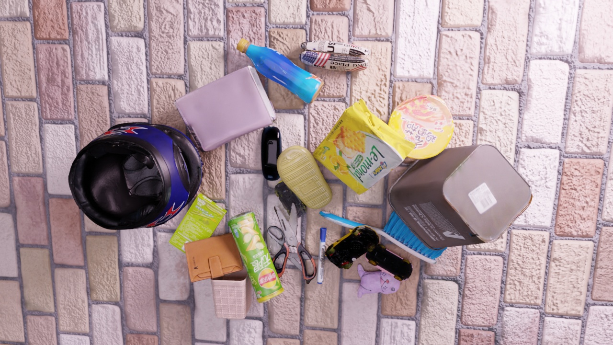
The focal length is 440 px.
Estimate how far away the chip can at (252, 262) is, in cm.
109.2
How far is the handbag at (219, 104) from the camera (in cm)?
104.1
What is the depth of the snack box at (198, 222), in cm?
113.8
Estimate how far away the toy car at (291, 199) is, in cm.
109.6
